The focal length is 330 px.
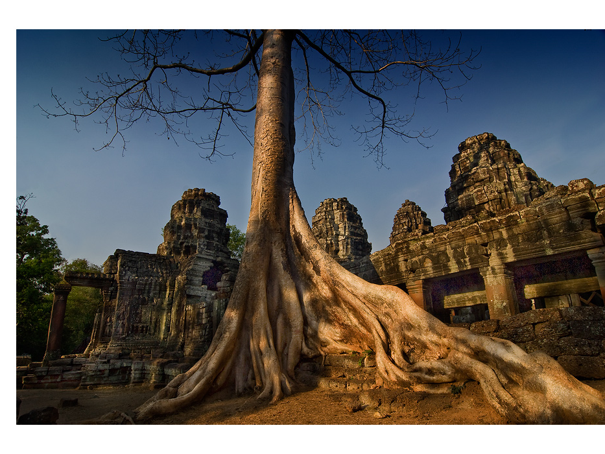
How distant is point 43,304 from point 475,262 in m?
18.5

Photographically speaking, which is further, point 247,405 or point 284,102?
point 284,102

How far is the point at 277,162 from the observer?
16.1 feet

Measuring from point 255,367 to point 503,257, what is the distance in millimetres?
5124

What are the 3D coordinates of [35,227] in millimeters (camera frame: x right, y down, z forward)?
(-8007, 29, 10002)

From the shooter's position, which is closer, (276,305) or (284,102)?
(276,305)

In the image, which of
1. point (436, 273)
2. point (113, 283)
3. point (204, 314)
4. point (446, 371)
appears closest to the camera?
point (446, 371)

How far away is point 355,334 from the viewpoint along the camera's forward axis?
3663mm

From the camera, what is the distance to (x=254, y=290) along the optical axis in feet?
13.5

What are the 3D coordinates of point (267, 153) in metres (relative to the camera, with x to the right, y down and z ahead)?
(-0.53, -1.11, 4.95)

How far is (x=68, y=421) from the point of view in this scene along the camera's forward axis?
367 centimetres

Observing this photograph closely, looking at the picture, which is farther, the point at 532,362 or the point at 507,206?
the point at 507,206

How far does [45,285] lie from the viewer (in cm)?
1487

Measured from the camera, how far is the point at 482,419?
214 cm

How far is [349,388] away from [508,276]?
467cm

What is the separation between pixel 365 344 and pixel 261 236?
6.37 ft

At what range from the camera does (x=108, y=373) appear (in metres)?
8.59

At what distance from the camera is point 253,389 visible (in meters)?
3.47

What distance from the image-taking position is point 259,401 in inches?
121

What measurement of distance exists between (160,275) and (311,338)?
45.5 feet

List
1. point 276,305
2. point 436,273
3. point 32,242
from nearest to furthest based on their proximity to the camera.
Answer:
point 276,305 → point 436,273 → point 32,242

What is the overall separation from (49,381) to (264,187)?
8.25 metres

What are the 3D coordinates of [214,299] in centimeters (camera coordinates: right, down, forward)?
(-230, 191, 858)
